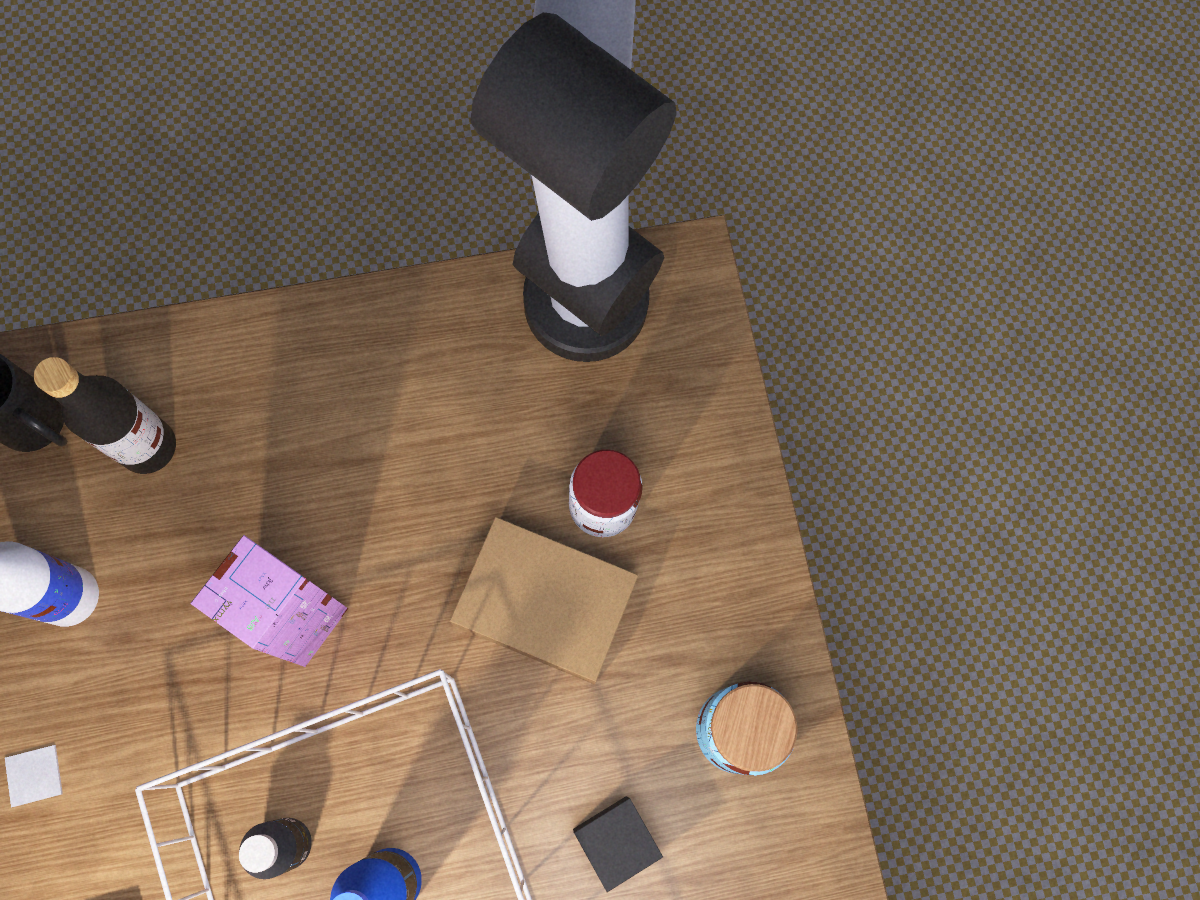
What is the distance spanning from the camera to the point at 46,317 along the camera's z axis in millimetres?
2052

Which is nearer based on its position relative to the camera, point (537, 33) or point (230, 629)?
point (537, 33)

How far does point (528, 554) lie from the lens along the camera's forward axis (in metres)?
1.134

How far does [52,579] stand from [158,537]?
135 mm

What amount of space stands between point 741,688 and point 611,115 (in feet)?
1.724

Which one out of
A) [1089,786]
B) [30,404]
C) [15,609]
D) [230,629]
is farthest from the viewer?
[1089,786]

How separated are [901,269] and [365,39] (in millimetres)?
1097

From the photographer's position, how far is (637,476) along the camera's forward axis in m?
1.098

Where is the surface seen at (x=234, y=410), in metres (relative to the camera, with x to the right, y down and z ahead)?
(-0.378, -0.041, 1.206)

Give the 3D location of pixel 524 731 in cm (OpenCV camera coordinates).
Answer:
(-7.4, 27.4, 113.6)

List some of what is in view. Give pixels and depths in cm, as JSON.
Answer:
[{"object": "box", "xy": [269, 604], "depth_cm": 95.4}, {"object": "jar", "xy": [604, 493], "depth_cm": 109.2}]

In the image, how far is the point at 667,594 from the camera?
1.175 metres

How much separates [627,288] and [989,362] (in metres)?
1.205

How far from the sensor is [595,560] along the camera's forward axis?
3.723ft

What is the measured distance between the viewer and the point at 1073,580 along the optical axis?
2.001 m

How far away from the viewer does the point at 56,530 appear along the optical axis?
1.168 meters

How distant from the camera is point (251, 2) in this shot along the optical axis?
7.305 ft

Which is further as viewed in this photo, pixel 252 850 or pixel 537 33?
pixel 252 850
